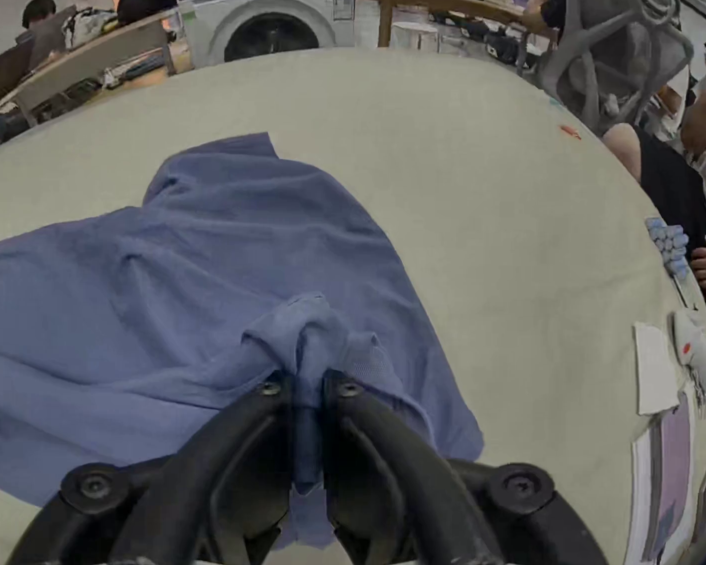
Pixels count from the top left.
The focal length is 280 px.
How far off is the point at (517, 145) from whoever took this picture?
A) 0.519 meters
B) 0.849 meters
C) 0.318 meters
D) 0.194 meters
C

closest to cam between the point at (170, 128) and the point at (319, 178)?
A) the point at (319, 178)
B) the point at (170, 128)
A

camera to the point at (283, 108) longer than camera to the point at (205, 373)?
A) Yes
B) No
A

